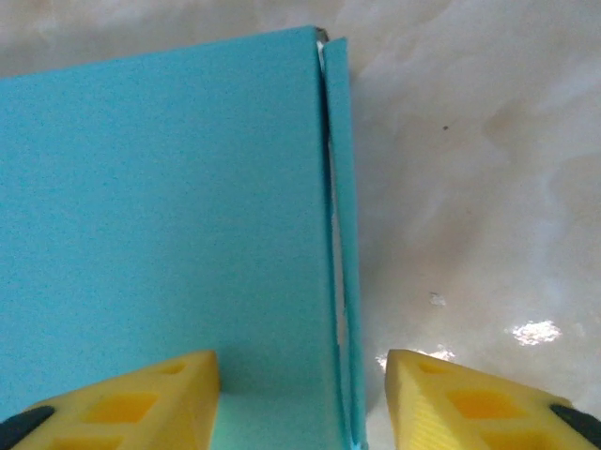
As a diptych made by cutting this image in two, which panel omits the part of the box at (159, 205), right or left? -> right
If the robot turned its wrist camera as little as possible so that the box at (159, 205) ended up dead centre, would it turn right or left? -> left
